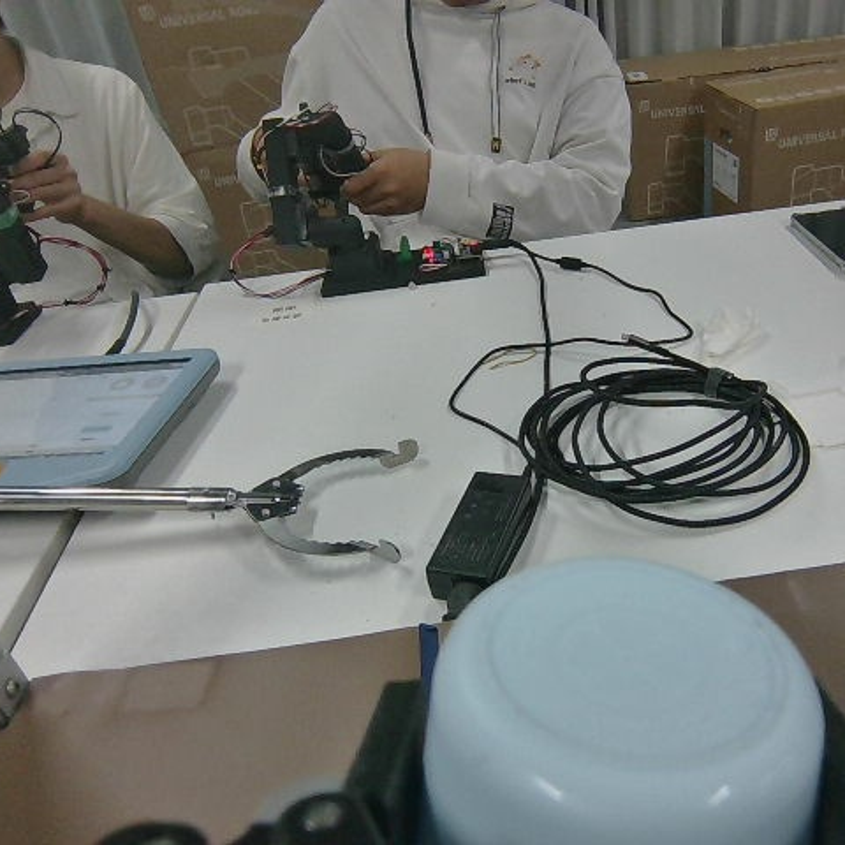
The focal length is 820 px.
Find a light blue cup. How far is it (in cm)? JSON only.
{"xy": [618, 703], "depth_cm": 11.2}
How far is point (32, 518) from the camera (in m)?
0.671
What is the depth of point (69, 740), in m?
0.400
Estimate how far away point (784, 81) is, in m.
2.504
